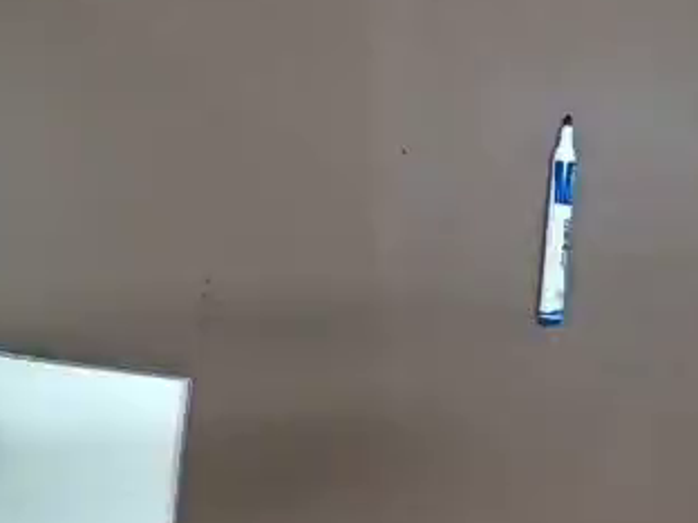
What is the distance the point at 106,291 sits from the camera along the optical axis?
23.67 inches

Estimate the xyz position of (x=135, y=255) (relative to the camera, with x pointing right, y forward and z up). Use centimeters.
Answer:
(-13.8, 59.8, 0.3)

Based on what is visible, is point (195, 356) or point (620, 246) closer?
point (620, 246)

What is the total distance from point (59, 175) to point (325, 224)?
176 mm

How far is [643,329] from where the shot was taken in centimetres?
56.1

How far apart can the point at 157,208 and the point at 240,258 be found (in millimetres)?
62

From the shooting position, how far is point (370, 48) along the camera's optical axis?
1.884 feet

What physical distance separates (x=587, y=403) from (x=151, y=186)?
323mm

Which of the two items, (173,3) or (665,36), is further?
(173,3)

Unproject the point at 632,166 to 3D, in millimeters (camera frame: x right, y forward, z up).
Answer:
(187, 557, 63)

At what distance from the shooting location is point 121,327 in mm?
601

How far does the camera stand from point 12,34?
60.1cm

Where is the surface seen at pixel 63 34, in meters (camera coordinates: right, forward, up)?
(-0.180, 0.597, 0.145)

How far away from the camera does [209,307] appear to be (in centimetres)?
59.4

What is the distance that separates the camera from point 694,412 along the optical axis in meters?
0.56

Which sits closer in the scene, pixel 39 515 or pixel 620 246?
pixel 620 246

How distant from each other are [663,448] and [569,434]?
0.07 m

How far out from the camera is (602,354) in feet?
1.85

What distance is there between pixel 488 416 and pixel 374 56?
25.0 centimetres

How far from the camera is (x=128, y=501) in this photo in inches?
23.47

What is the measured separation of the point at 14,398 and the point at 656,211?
1.451 ft
